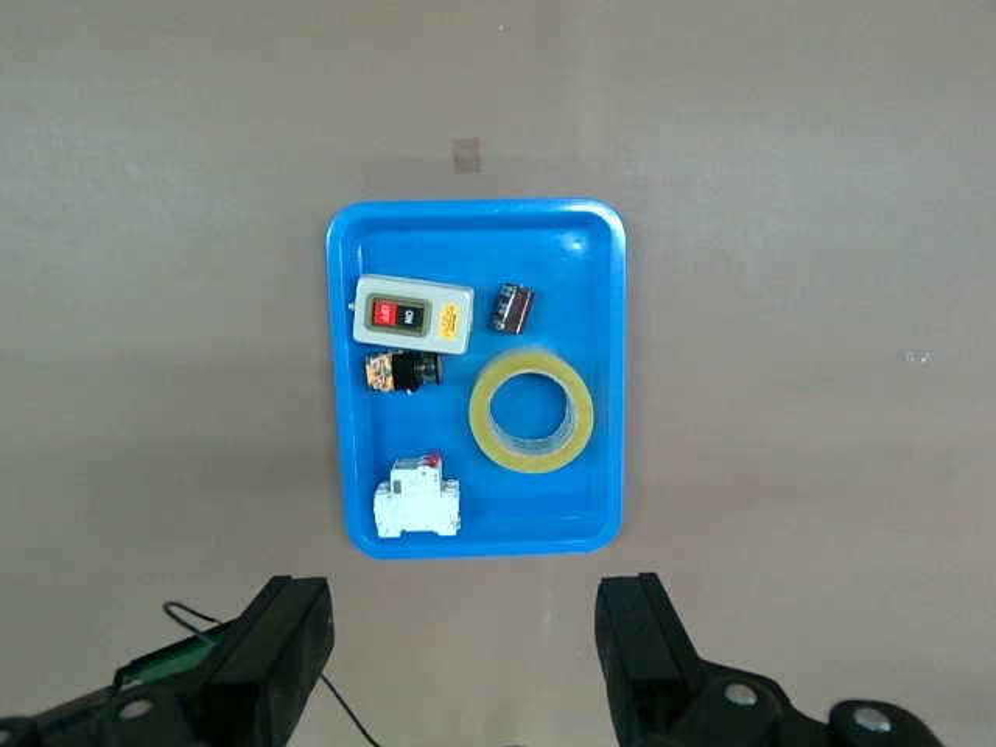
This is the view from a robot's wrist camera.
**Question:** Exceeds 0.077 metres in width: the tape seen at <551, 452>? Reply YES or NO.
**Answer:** YES

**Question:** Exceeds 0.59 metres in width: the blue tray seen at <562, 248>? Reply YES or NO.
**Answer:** NO

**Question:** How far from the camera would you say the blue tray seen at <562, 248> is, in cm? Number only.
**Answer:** 56.1

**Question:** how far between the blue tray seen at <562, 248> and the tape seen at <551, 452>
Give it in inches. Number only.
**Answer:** 7.4

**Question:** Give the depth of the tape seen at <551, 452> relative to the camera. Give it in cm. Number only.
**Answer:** 55.3

